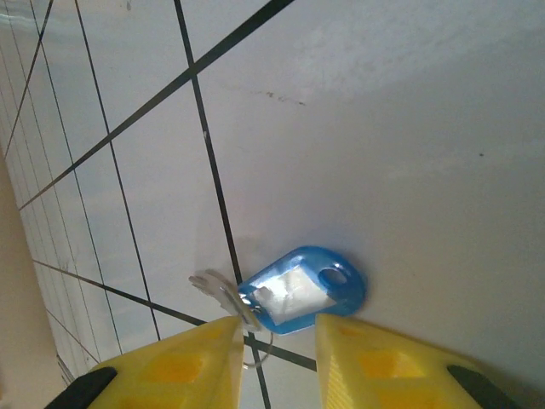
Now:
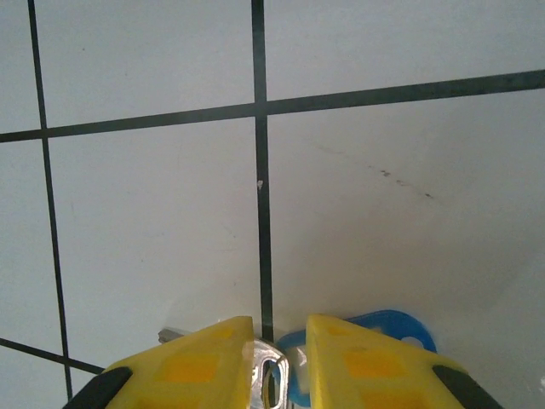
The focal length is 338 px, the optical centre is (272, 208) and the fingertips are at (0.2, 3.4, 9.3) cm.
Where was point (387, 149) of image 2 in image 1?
[266, 71]
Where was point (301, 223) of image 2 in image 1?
[233, 160]
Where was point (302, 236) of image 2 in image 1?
[236, 172]
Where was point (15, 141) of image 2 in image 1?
[100, 148]
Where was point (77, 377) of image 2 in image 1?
[157, 316]
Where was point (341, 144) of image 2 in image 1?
[239, 80]
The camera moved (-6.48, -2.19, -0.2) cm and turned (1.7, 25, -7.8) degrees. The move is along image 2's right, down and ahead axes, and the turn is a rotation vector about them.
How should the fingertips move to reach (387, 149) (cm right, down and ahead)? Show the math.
In image 1: (266, 71)
Lens distortion: small
Without the rotation = (266, 71) rotated by (-1.7, -25, 7.8) degrees = (130, 60)
Parallax in x = 130 - 387 = -257 px
Pixels from centre = 130 - 272 = -142 px
Depth = (focal length × move right - pixels from centre × move ahead) / parallax = (338 × (-6.48) - (-142) × (-0.2)) / (-257) = (-2190.24 - 28.4) / (-257) = -2218.64 / (-257) = 8.6 cm
Right of the camera = (x - centre x) × depth / focal length = (387 - 272) × 8.6 / 338 = 2.9 cm
Down from the camera = (y - centre y) × depth / focal length = (149 - 208) × 8.6 / 338 = -1.5 cm
From the fingertips = (right, down, depth) - fingertips = (2.9, -1.5, 8.6) - (0.2, 3.4, 9.3) = (2.7, -4.9, -0.7) cm
If I closed now, would that point be between the fingertips? no
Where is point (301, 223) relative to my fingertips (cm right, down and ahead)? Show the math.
In image 1: (233, 160)
Lens distortion: small
Without the rotation = (233, 160) rotated by (-1.7, -25, 7.8) degrees = (73, 147)
Parallax in x = 73 - 301 = -228 px
Pixels from centre = 73 - 272 = -199 px
Depth = (focal length × move right - pixels from centre × move ahead) / parallax = (338 × (-6.48) - (-199) × (-0.2)) / (-228) = (-2190.24 - 39.8) / (-228) = -2230.04 / (-228) = 9.8 cm
Right of the camera = (x - centre x) × depth / focal length = (301 - 272) × 9.8 / 338 = 0.8 cm
Down from the camera = (y - centre y) × depth / focal length = (223 - 208) × 9.8 / 338 = 0.4 cm
From the fingertips = (right, down, depth) - fingertips = (0.8, 0.4, 9.8) - (0.2, 3.4, 9.3) = (0.6, -3.0, 0.5) cm
If I closed now, would that point be between the fingertips? no
